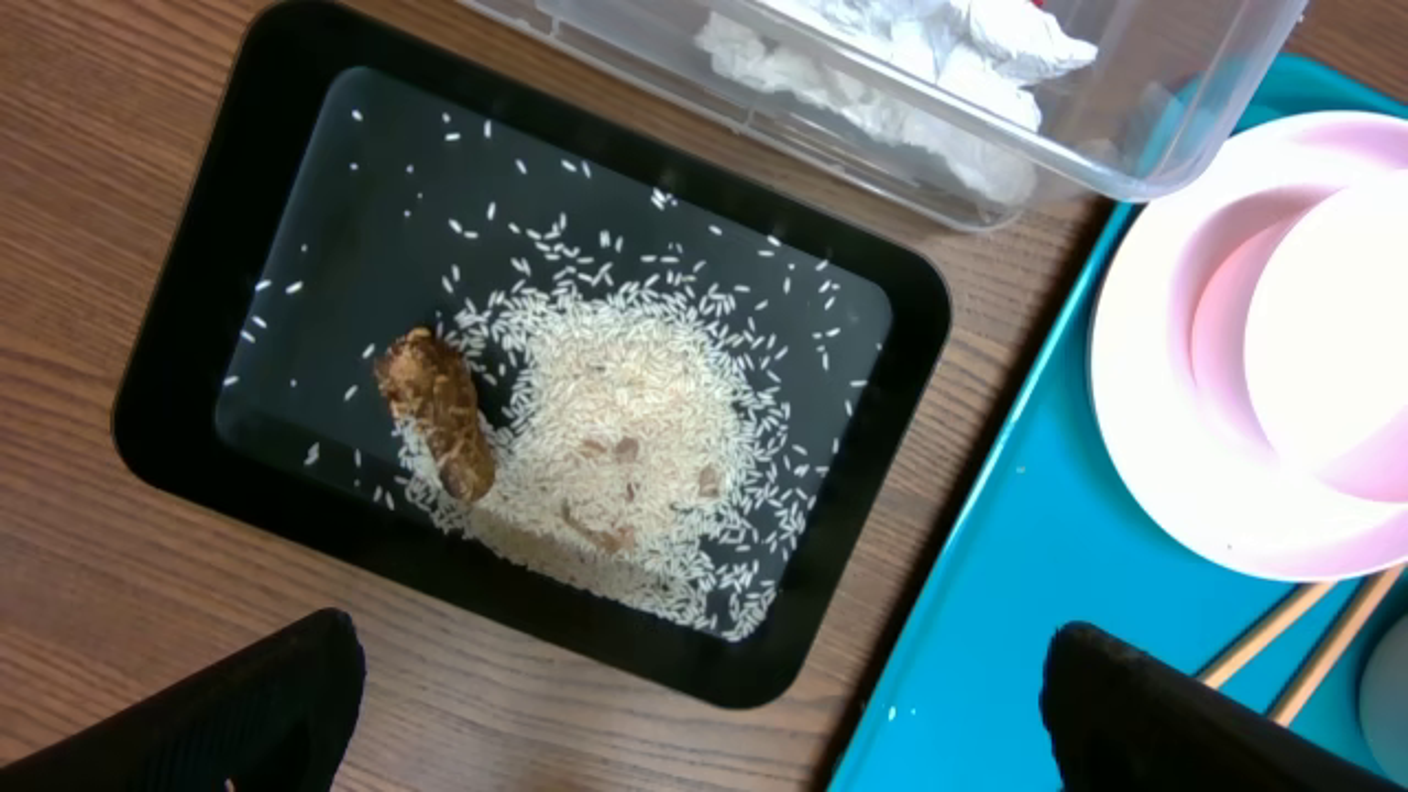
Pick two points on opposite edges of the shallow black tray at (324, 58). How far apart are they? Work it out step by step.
Physical size: about 27.2 cm
Opposite edges: (182, 220), (873, 496)
Apparent size = sqrt((873 - 182)^2 + (496 - 220)^2) = 744 px
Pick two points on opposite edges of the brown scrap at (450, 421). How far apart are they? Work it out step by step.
Physical size: about 6.6 cm
Opposite edges: (397, 341), (492, 484)
Apparent size = sqrt((492 - 397)^2 + (484 - 341)^2) = 172 px
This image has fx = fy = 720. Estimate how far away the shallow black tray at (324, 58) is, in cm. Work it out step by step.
Distance = focal length * physical size / apparent size = 720 * 27.2 / 744 = 26.3 cm
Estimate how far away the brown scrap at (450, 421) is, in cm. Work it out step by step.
Distance = focal length * physical size / apparent size = 720 * 6.6 / 172 = 27.6 cm
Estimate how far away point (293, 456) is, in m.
0.296
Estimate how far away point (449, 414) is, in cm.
26.8
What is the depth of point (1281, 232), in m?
0.253
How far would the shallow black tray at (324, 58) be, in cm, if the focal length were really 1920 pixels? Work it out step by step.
Distance = focal length * physical size / apparent size = 1920 * 27.2 / 744 = 70.2 cm
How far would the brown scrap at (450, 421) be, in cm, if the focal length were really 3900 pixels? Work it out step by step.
Distance = focal length * physical size / apparent size = 3900 * 6.6 / 172 = 149.7 cm
